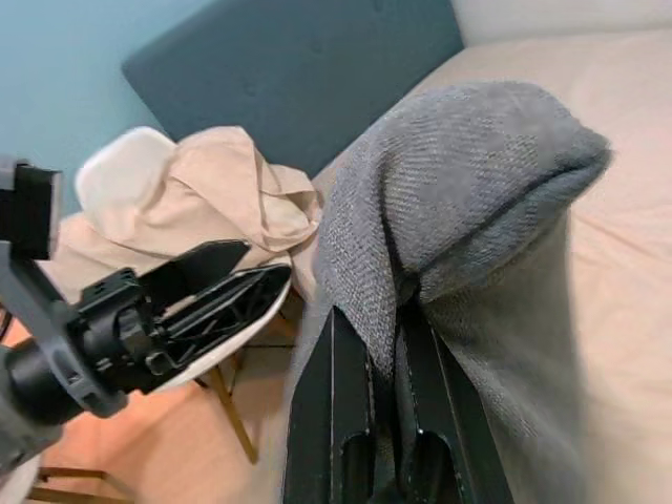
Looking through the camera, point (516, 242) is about 3 inches away.
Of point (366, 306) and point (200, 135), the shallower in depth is point (366, 306).
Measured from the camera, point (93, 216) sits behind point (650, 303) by 16 inches.
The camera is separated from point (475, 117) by 3 inches.
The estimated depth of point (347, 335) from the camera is 3 inches.
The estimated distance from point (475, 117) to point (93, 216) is 39 inches.
